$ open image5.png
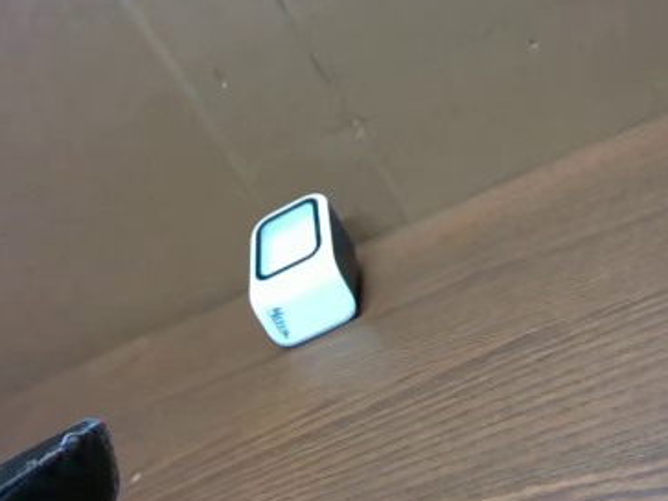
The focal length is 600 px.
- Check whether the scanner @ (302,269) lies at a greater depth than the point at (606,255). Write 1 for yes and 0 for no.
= 1
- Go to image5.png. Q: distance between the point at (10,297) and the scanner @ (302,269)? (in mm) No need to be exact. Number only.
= 530
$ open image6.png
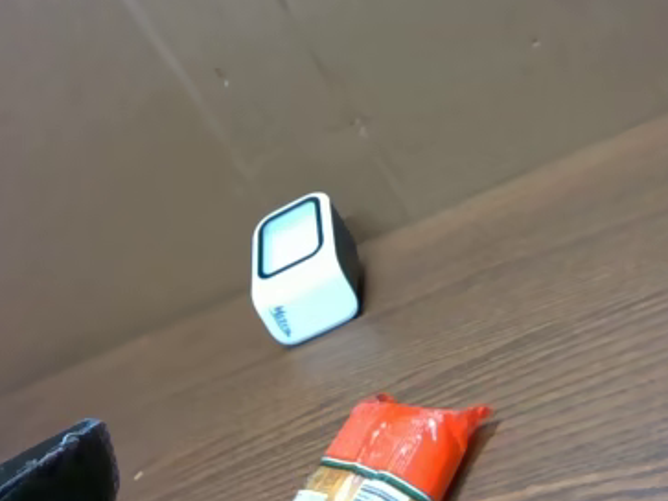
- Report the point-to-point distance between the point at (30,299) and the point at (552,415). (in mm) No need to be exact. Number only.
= 764
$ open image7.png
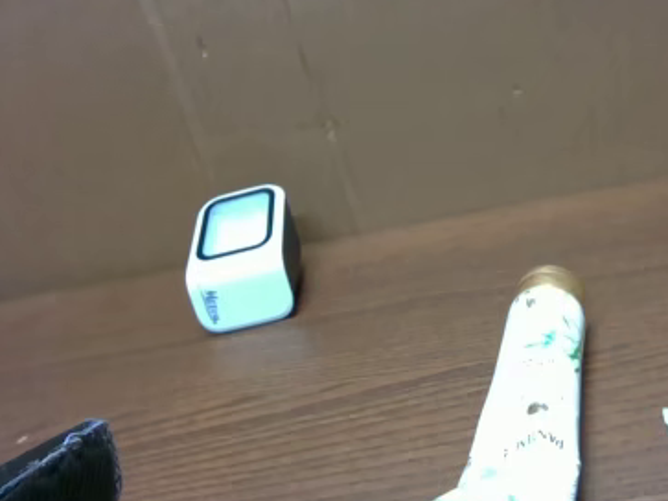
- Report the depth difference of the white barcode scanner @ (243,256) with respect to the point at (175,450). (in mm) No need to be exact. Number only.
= 109
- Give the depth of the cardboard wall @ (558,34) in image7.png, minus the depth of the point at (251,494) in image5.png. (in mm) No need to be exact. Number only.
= 110
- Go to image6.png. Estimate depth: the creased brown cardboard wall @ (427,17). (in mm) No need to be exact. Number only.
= 555
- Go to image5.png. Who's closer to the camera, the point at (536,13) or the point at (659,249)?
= point at (659,249)
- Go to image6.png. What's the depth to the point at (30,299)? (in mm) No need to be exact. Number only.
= 870
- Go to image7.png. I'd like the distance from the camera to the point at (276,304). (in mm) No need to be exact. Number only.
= 536
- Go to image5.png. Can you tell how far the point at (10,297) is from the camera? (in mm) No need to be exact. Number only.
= 873
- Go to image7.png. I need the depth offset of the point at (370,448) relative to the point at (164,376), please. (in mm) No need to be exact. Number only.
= -156
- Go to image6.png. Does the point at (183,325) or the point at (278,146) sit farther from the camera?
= point at (183,325)
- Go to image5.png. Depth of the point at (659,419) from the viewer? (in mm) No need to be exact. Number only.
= 286
